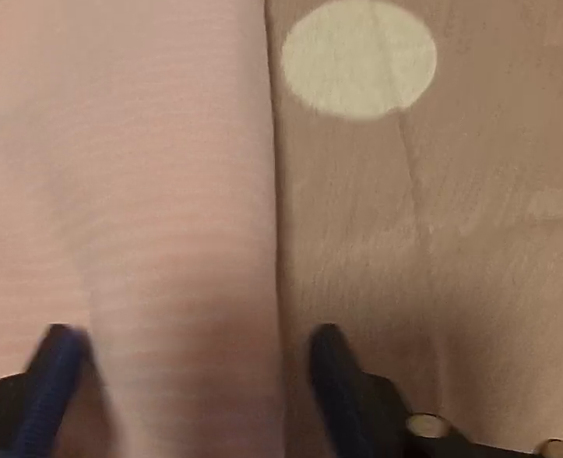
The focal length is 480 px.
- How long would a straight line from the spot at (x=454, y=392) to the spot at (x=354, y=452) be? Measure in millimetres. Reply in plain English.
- The estimated distance from the spot at (x=354, y=452) to the spot at (x=454, y=392) is 61 millimetres.
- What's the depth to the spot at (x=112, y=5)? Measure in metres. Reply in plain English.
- From where the picture was taken, the spot at (x=112, y=5) is about 0.177 metres away.
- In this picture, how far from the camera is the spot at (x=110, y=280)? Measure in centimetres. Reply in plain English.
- Relative to the camera, the spot at (x=110, y=280) sits at a depth of 13.0 centimetres.
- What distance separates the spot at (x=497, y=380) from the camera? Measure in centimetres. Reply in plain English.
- Looking through the camera, the spot at (x=497, y=380) is about 13.0 centimetres away.
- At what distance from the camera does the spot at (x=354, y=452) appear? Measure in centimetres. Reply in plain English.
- The distance between the lens and the spot at (x=354, y=452) is 8.2 centimetres.
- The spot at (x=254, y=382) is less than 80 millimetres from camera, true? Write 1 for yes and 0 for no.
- 0
